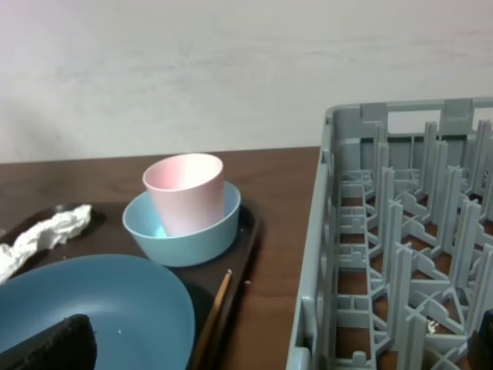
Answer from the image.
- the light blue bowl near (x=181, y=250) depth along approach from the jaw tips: 0.237 meters.
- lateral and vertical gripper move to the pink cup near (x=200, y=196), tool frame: Left by 0.071 meters, down by 0.066 meters.
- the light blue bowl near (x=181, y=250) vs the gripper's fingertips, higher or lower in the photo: Higher.
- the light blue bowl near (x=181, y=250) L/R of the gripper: Left.
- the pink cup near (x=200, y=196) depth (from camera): 0.348 meters.
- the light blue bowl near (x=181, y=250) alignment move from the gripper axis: Left by 0.091 meters, down by 0.116 meters.
